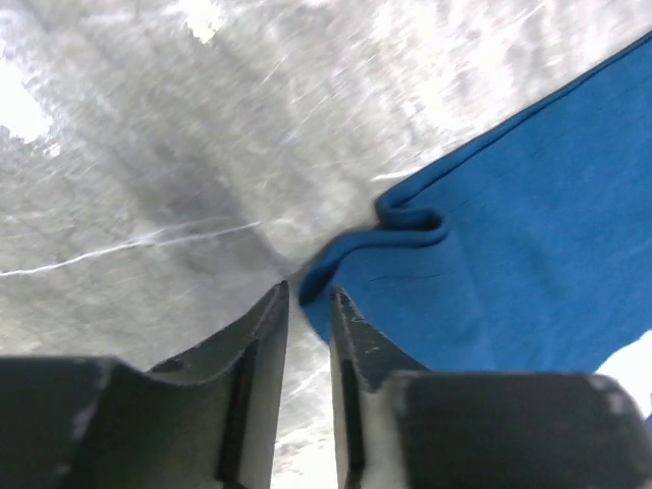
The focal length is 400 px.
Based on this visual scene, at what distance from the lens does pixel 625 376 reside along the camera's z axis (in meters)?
0.368

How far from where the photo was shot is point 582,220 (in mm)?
230

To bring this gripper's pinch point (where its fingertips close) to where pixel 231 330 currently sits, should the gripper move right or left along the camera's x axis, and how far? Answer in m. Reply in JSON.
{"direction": "left", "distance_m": 0.017}

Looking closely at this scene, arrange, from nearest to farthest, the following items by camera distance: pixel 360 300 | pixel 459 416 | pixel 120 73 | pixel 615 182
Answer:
pixel 459 416 → pixel 120 73 → pixel 360 300 → pixel 615 182

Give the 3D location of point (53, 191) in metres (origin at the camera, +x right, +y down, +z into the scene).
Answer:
(-0.080, -0.017, 0.117)

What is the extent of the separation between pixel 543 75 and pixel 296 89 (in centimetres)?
11.5

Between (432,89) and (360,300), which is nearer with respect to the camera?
(432,89)

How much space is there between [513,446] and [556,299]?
0.871ft

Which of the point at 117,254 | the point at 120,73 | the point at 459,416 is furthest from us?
the point at 117,254

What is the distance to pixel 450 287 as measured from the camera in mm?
202

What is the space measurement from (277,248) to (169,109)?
6.3 centimetres

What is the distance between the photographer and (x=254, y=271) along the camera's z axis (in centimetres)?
15.7

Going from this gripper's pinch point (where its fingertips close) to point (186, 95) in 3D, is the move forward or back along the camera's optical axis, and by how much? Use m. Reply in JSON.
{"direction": "back", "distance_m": 0.029}

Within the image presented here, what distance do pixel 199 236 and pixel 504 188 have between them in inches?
5.61

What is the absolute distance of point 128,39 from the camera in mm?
108

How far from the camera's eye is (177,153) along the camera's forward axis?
4.98 inches

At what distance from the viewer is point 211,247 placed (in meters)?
0.145

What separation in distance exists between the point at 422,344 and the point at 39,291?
174mm

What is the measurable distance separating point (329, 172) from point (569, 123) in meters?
0.127

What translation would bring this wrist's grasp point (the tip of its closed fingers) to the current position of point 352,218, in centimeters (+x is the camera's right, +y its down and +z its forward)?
(1.8, -2.9, 1.6)

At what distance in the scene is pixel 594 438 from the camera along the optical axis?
30 mm

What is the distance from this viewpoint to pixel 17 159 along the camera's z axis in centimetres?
11.0

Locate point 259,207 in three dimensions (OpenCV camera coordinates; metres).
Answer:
(-0.024, -0.015, 0.146)

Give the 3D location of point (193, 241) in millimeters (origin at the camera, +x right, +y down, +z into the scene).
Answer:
(-47, -2, 142)

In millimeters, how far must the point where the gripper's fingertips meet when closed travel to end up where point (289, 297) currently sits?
23

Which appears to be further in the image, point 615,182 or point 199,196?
point 615,182

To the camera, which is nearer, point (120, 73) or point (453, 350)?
point (120, 73)
